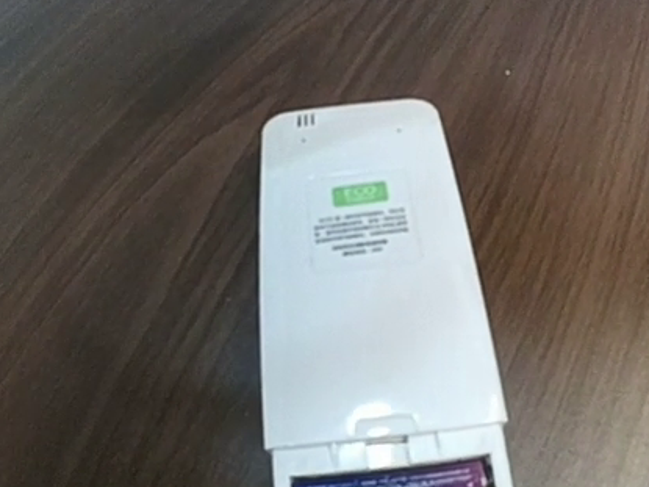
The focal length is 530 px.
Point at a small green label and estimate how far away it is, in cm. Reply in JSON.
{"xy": [363, 191], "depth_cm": 13.9}
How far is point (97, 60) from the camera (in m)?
0.203
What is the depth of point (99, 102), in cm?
18.9
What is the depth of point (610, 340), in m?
0.137
